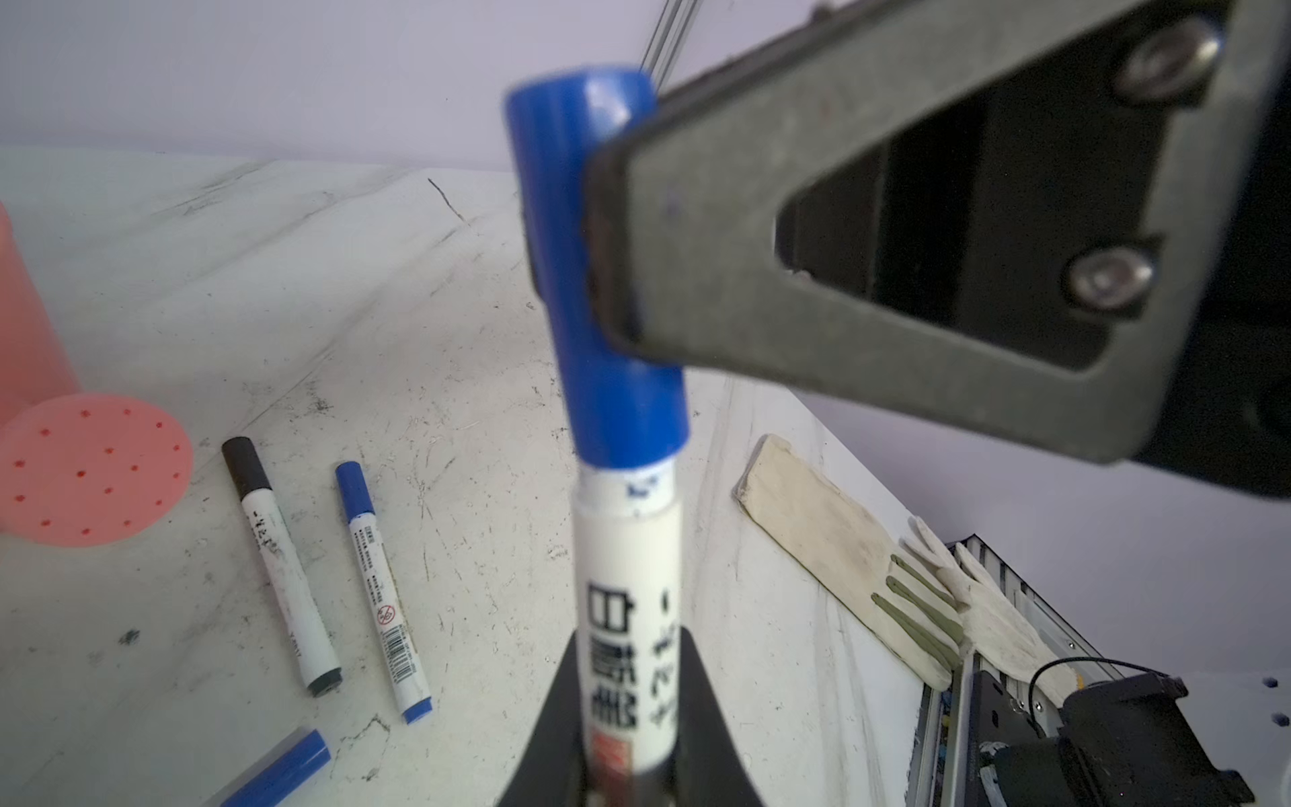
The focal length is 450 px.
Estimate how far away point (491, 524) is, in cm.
30.1
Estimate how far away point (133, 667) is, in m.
0.19
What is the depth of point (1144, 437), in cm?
6.1
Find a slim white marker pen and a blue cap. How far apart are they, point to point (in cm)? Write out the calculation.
Slim white marker pen: pixel (320, 665), depth ≈ 20.8 cm
Blue cap: pixel (356, 500), depth ≈ 26.0 cm
Offset in the image plane ≈ 6.2 cm
Depth offset = 26.0 − 20.8 = 5.2 cm
Distance = √(offset in the image plane² + depth offset²) = √(6.2² + 5.2²) = 8.1 cm
